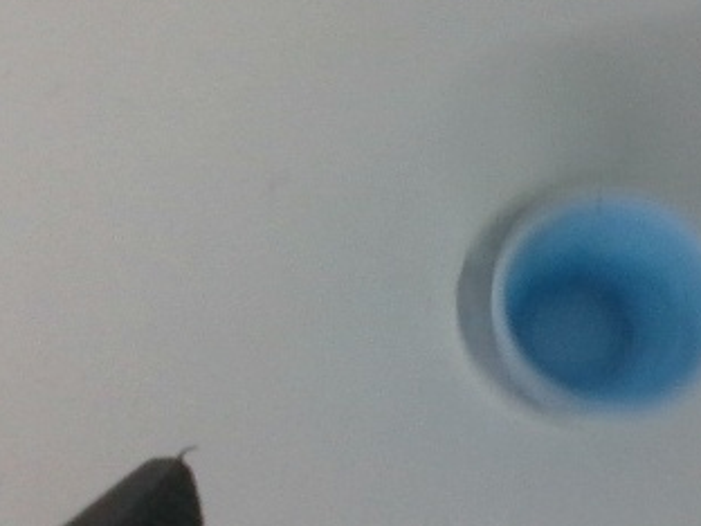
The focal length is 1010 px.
Q: Distance of the cup from the lens? Reply in plain English. It may not be in the frame, in which case answer skip.
A: About 37.0 cm.
